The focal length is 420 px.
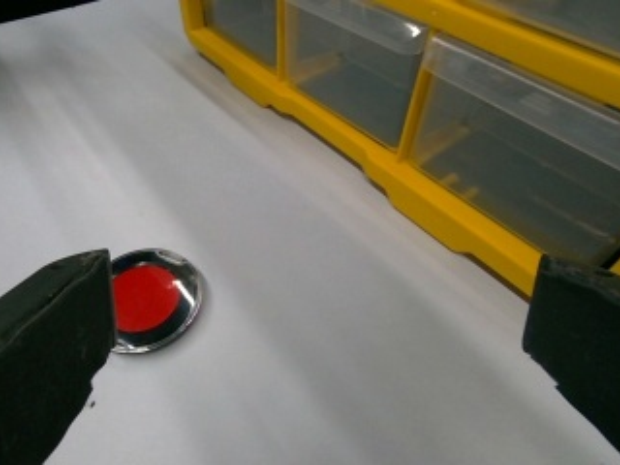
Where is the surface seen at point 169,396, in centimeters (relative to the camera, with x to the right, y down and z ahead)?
(-6.5, 7.6, 18.9)

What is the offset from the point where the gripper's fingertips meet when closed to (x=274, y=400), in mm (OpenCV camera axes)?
(-16, 68, 78)

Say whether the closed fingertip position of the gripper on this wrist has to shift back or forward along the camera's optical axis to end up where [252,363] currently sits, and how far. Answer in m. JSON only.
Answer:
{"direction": "forward", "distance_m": 0.089}

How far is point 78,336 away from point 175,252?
173mm

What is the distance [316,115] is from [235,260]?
124 millimetres

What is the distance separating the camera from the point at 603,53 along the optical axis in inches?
6.40

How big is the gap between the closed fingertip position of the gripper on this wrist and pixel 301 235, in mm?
142

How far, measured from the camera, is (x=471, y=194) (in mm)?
240

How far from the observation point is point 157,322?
0.207 meters

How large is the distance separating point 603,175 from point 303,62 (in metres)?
0.195

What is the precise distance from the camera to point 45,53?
38.6 cm

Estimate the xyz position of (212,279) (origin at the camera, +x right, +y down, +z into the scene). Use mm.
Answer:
(-55, 26, 231)

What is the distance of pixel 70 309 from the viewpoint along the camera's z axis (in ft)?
0.232

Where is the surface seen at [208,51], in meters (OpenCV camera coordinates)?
(-0.090, -0.160, 0.365)

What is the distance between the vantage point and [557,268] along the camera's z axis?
0.078 metres

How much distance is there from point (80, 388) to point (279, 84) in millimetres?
285

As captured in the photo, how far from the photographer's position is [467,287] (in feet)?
0.776

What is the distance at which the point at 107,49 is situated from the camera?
394mm

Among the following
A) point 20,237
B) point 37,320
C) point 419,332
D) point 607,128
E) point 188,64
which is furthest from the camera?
point 188,64

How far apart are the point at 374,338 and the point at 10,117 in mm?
327

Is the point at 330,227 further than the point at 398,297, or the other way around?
the point at 330,227

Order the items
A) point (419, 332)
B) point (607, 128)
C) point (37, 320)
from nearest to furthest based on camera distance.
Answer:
point (37, 320) → point (607, 128) → point (419, 332)

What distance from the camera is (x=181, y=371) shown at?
0.644 ft

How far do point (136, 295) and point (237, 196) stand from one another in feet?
0.302

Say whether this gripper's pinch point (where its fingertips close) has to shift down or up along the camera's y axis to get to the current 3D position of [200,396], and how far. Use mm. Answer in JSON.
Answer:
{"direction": "down", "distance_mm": 67}

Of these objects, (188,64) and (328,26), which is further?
(188,64)

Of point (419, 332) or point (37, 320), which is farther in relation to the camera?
point (419, 332)
